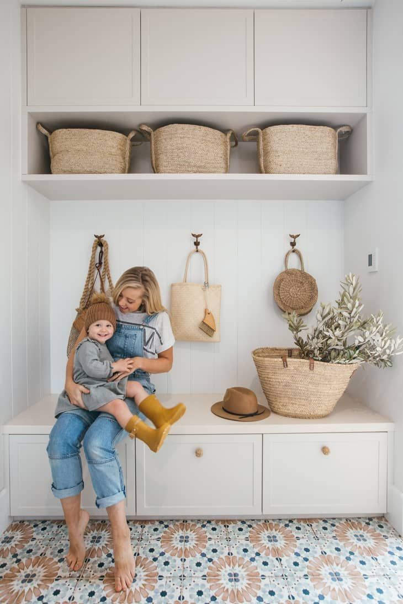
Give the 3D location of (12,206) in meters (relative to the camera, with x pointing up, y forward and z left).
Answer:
(0.47, 1.81, 0.92)

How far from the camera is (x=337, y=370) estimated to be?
1742 mm

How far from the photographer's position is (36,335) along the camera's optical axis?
2.09 m

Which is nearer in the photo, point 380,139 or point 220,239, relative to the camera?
point 380,139

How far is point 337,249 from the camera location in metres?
2.33

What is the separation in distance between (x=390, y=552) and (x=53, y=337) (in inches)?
80.0

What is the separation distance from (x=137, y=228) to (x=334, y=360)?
1363mm

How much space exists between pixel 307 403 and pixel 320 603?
29.9 inches

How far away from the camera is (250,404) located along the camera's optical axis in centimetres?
182

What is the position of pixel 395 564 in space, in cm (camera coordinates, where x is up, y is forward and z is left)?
(-105, 148, -77)

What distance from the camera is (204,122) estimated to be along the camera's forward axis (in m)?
2.00

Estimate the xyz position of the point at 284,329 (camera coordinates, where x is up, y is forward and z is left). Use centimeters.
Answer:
(-17, 232, -51)

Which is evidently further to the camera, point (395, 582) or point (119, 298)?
point (119, 298)

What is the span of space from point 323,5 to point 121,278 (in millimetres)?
1705

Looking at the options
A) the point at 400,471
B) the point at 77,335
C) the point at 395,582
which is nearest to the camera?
the point at 395,582

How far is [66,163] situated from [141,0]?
0.87m

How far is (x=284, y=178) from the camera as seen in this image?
1905mm

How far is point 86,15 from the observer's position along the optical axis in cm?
184

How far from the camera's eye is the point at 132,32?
6.05 feet

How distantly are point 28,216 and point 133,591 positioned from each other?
5.81 feet

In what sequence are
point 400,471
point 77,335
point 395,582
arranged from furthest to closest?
1. point 77,335
2. point 400,471
3. point 395,582

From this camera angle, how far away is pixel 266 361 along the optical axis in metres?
1.82

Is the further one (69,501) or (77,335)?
(77,335)
